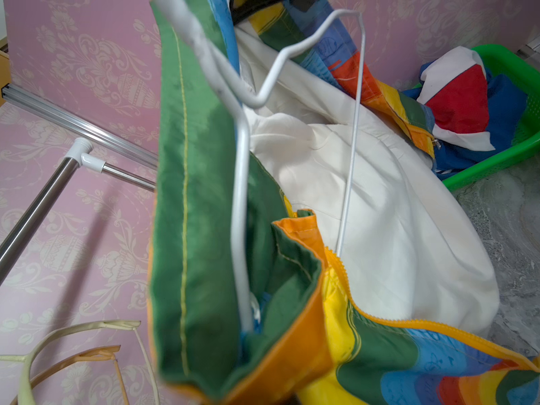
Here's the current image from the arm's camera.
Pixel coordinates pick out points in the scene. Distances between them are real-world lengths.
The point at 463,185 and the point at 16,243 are 76.7 centimeters apart.
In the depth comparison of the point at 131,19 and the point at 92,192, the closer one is the point at 131,19.
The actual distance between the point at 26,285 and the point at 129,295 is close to 19.6 centimeters.
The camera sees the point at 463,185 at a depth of 51.2 centimeters.
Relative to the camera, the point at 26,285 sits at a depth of 42.7 centimeters.
